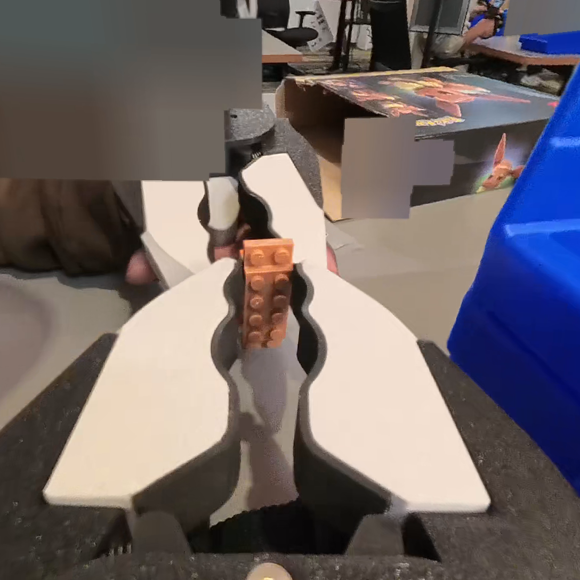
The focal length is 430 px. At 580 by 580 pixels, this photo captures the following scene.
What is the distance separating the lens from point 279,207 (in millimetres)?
185

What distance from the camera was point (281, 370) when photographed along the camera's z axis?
0.845 feet

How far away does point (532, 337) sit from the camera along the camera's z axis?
130 mm

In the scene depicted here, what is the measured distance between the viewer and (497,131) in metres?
0.440

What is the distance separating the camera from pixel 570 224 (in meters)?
0.143

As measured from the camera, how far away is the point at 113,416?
0.242ft

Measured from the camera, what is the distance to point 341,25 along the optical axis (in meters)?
4.671

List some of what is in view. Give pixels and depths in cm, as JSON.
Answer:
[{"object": "studded plates", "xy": [266, 307], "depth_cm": 14.4}, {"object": "printed cardboard box", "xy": [450, 113], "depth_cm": 46.5}]

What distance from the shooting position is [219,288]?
111 mm

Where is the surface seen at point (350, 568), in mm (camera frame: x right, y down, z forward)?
(7, 34, 53)
